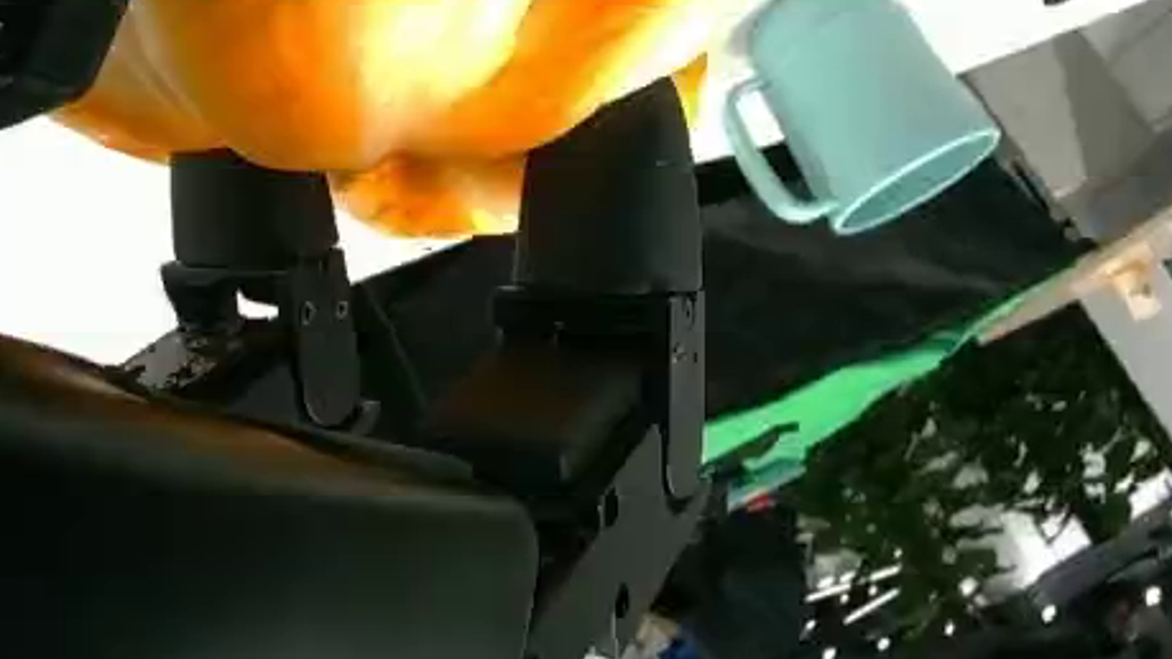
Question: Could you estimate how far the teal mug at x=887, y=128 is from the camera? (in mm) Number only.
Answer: 402

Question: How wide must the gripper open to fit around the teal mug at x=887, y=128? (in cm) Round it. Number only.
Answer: 10

